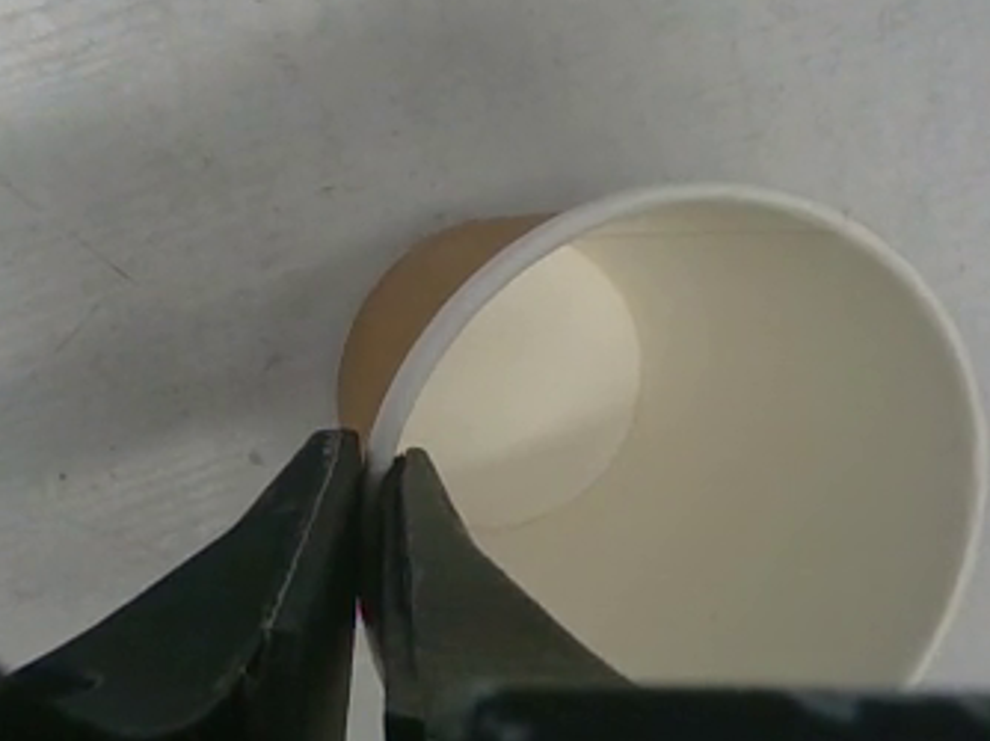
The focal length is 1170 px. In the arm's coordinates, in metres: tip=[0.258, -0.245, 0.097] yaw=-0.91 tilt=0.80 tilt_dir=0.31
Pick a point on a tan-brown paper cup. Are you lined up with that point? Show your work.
Tan-brown paper cup: at (695, 410)
Where the gripper would land if lowered vertically: (246, 360)
Error right in the picture ~ 0.072 m
Error up in the picture ~ -0.005 m
Picture right, in the arm's axes = (cos(yaw), sin(yaw)) = (cos(-0.91), sin(-0.91)) = (0.614, -0.790)
Picture up, in the arm's axes = (-sin(yaw), cos(yaw)) = (0.790, 0.614)
Move = error right * picture right + error up * picture up = 0.072 * (0.614, -0.790) + (-0.005) * (0.790, 0.614) = (0.040, -0.060) m
Target = tip + move = (0.258, -0.245) + (0.040, -0.060) = (0.298, -0.305) m
Distance to move = sqrt(0.040**2 + (-0.060)**2) = 0.072 m
Lined up (within 0.02 m)? 0.072 >= 0.02, so no
